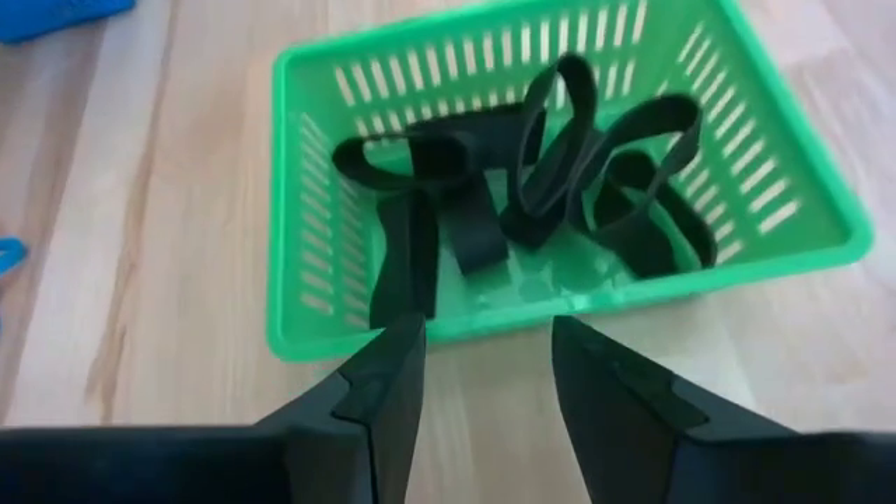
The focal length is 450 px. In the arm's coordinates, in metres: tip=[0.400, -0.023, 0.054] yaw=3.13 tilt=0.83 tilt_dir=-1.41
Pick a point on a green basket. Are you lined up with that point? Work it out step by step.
Green basket: at (452, 62)
Spot straight below the gripper: (495, 332)
Gap right in the picture ~ -0.013 m
Gap up in the picture ~ 0.107 m
Picture right, in the arm's axes = (cos(yaw), sin(yaw)) = (cos(3.13), sin(3.13)) = (-1.000, 0.012)
Picture up, in the arm's axes = (-sin(yaw), cos(yaw)) = (-0.012, -1.000)
Move = gap right * picture right + gap up * picture up = -0.013 * (-1.000, 0.012) + 0.107 * (-0.012, -1.000) = (0.012, -0.107) m
Target = tip + move = (0.400, -0.023) + (0.012, -0.107) = (0.412, -0.130) m
Length of the move = sqrt(0.012**2 + (-0.107)**2) = 0.108 m
Lined up (within 0.02 m)? 0.108 >= 0.02, so no
